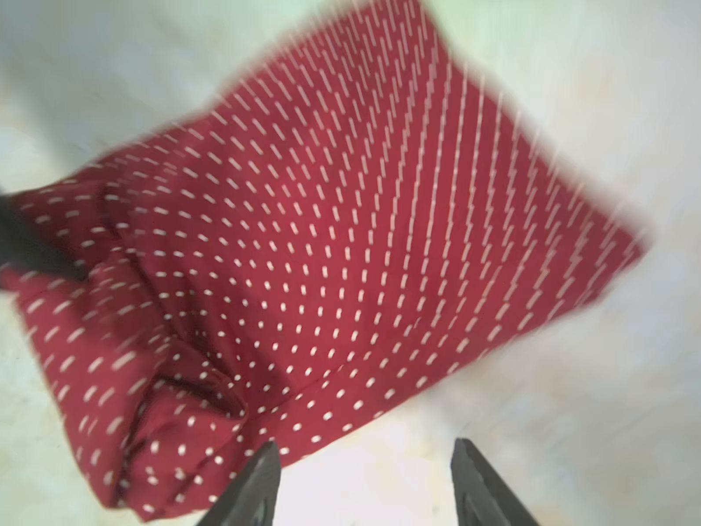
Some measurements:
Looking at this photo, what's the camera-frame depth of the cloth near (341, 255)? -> About 186 millimetres
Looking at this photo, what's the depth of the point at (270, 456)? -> About 85 millimetres
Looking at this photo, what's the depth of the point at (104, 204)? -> About 196 millimetres
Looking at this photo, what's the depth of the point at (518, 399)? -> About 162 millimetres
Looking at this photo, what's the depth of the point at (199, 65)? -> About 242 millimetres
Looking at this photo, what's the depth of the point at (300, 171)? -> About 200 millimetres
